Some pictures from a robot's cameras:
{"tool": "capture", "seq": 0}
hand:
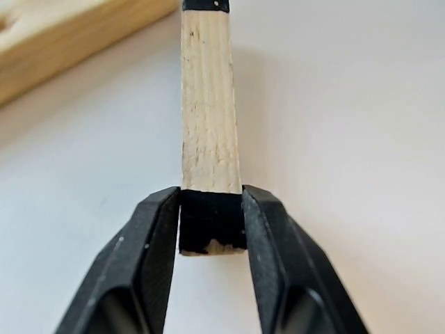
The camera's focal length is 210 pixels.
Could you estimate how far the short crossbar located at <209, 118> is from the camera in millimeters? 107 millimetres, roughly.
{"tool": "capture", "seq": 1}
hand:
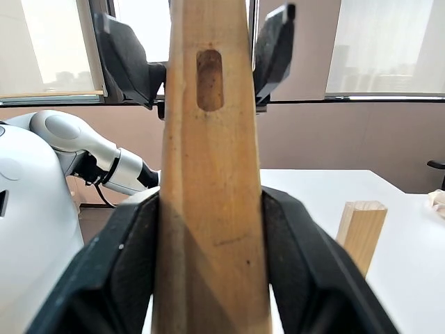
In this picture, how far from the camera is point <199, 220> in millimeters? That's 80 millimetres.
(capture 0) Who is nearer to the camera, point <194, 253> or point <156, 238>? It's point <156, 238>.
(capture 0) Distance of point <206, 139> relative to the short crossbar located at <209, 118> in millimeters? Looks like 11 millimetres.
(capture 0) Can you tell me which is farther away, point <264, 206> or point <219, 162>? That's point <219, 162>.
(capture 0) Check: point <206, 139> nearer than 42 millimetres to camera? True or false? False
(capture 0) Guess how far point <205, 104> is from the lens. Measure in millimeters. Its depth is about 109 millimetres.
